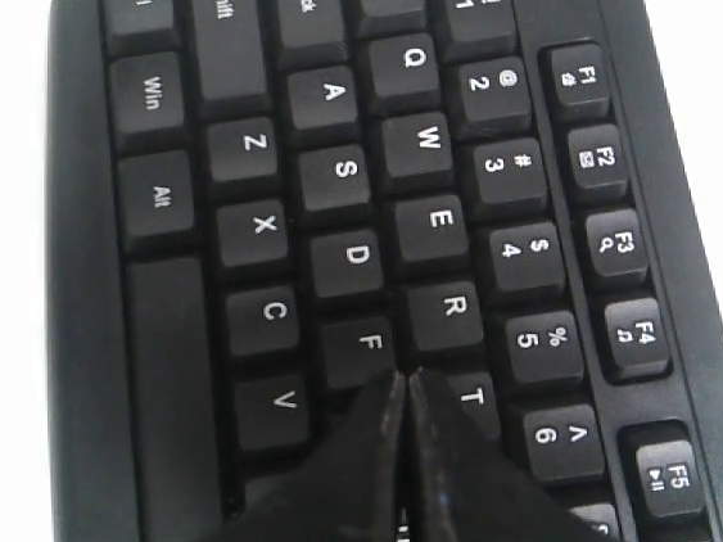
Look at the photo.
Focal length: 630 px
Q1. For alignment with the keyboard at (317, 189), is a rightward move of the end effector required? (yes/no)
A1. no

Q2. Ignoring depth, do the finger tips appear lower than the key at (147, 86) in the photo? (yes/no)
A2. yes

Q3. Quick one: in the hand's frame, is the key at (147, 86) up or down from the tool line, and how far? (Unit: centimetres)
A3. up by 6.3 centimetres

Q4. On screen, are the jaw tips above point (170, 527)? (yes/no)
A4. yes

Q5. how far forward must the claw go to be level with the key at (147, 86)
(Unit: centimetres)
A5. approximately 4.8 centimetres

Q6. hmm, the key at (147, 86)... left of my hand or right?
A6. left

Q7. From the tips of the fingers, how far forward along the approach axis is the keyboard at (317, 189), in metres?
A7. approximately 0.034 metres

